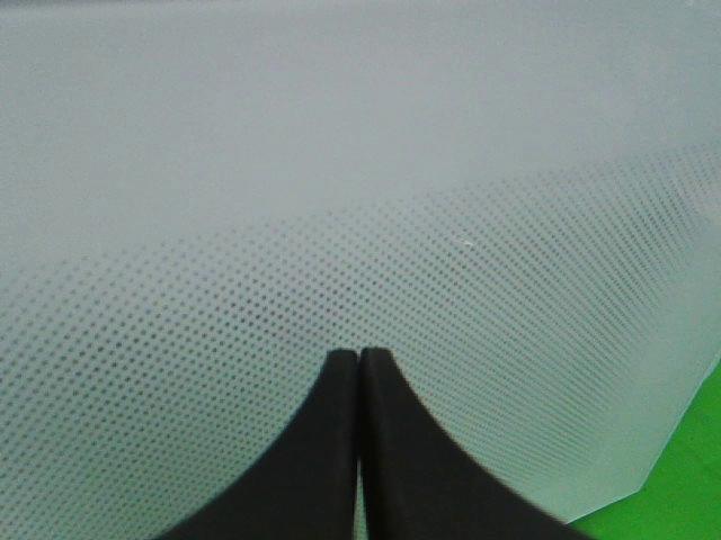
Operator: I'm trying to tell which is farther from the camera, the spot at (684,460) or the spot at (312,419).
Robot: the spot at (684,460)
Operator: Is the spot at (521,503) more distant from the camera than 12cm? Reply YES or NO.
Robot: NO
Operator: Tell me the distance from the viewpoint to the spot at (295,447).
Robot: 8.0cm
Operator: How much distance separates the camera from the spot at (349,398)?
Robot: 9.5cm
